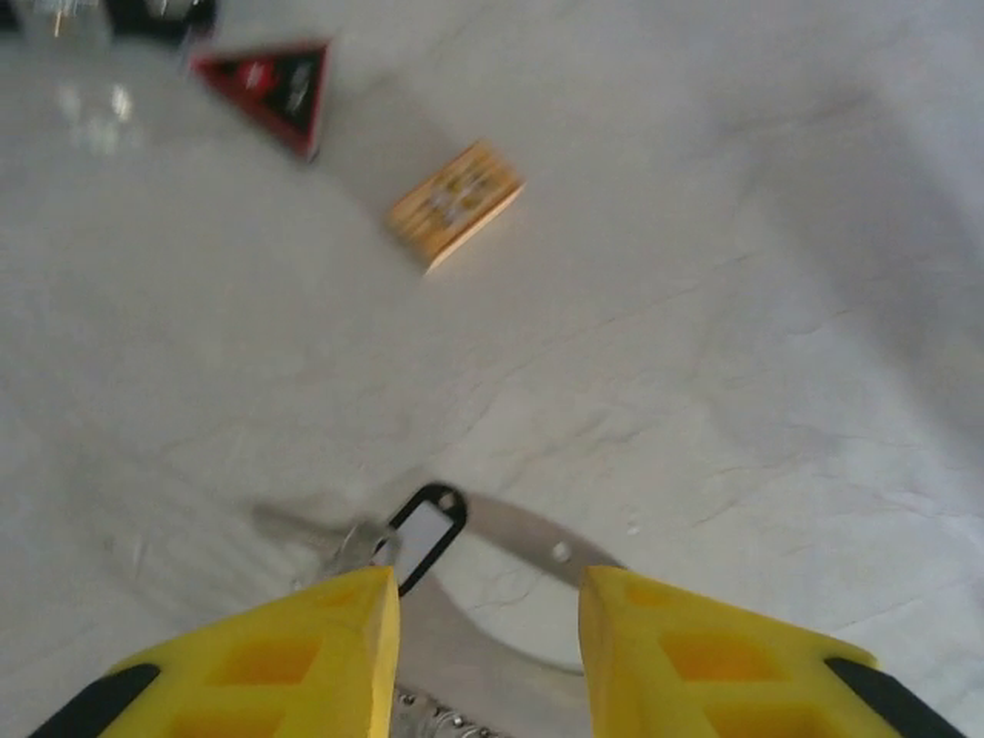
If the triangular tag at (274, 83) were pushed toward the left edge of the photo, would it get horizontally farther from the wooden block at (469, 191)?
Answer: Yes.
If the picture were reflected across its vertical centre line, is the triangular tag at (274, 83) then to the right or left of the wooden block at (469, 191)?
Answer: Right.
